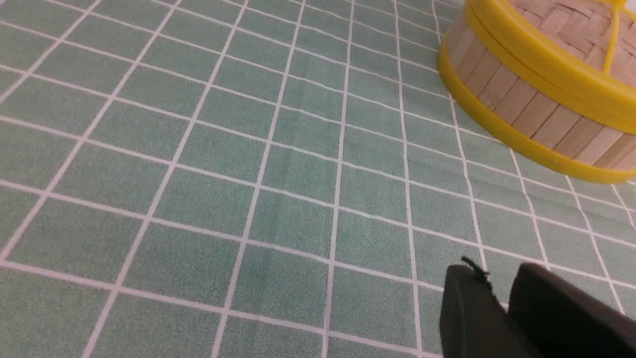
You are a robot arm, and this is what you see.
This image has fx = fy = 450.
Seen from the camera, of the spot at pixel column 225, row 268 and the spot at pixel column 427, row 271 the further one is the spot at pixel column 427, row 271.
The camera is separated from the spot at pixel column 334, row 198 by 26.4 cm.
In the comparison between the spot at pixel column 566, row 221 and the spot at pixel column 82, row 302, the closer to the camera is the spot at pixel column 82, row 302.
Along the camera's viewing axis, the spot at pixel column 296, row 199 is 25.4 cm out.
As the crow flies, the spot at pixel column 225, row 268 to the spot at pixel column 427, row 271 is 11.0 cm.
The camera is separated from the spot at pixel column 600, row 260 by 30.1 cm.
Taking depth into account, the spot at pixel column 334, row 198 and the spot at pixel column 82, row 302 are 13.8 cm apart.
